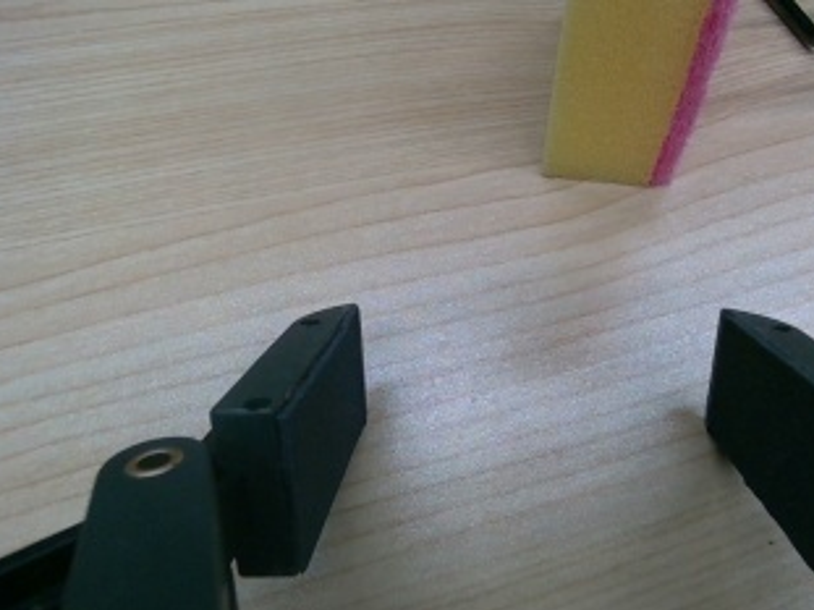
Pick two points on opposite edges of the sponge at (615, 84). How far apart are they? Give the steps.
Actual size ≈ 3.0 cm
Opposite edges: (555, 76), (702, 96)
Apparent size = √((702 - 555)² + (96 - 76)²) = 148 px
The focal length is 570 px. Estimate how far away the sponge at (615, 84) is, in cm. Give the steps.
Distance from the camera = focal length × actual size / apparent size = 570 × 3.0 / 148 = 11.6 cm
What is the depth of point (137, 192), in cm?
13.4
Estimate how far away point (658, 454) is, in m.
0.105
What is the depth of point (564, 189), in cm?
13.6
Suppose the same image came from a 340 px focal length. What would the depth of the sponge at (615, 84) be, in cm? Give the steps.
Distance from the camera = focal length × actual size / apparent size = 340 × 3.0 / 148 = 6.9 cm
